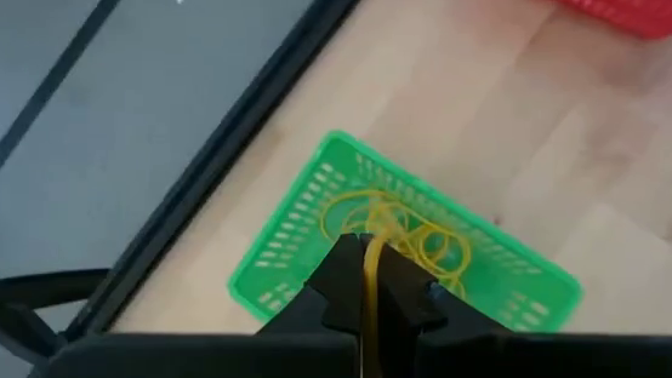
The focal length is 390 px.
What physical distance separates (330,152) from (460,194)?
0.094m

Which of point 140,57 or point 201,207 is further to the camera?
point 140,57

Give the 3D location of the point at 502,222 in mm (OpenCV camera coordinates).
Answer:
(105, 21, 252)

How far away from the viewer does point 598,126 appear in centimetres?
24.7

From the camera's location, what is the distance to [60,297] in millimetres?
310

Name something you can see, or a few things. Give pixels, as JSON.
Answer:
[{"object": "yellow band", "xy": [369, 332]}]

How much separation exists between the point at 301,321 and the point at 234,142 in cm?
23.1

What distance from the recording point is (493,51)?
0.264 metres

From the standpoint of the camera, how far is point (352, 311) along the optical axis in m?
0.065

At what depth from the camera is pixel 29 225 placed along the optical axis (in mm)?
1291

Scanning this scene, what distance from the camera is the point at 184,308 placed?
0.934 feet

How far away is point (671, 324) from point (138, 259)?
1.109 ft

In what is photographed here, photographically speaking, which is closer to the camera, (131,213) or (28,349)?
(28,349)

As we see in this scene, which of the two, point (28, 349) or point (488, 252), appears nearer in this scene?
point (488, 252)

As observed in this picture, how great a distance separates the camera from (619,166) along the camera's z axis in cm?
24.3

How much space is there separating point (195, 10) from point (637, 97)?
1.193 m

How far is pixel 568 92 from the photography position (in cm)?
25.3

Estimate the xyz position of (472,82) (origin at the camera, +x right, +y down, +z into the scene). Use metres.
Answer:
(0.091, -0.071, 0.264)
